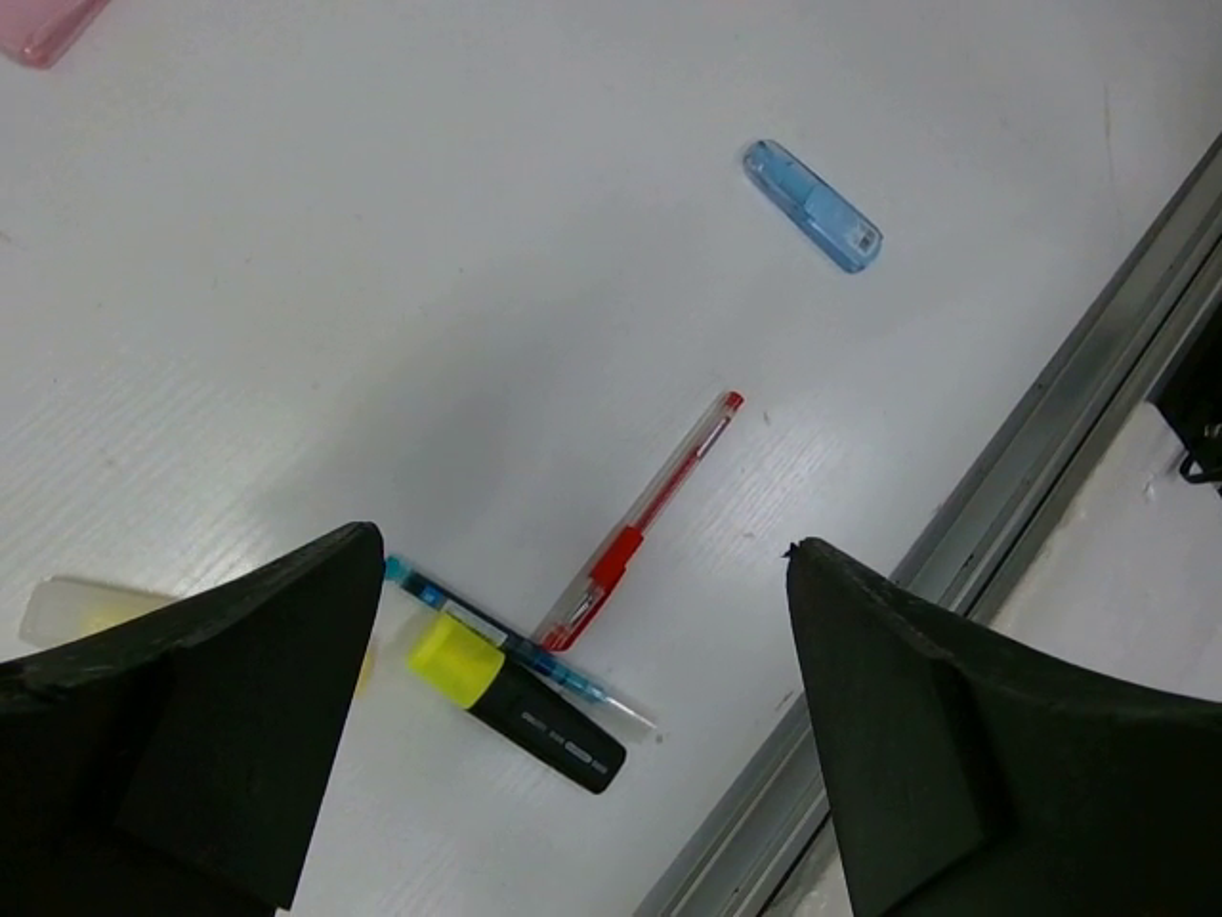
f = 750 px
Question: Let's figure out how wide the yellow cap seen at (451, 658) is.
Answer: about 3.3 centimetres

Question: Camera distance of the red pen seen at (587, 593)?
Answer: about 33.3 centimetres

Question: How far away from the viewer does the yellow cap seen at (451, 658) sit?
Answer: about 30.0 centimetres

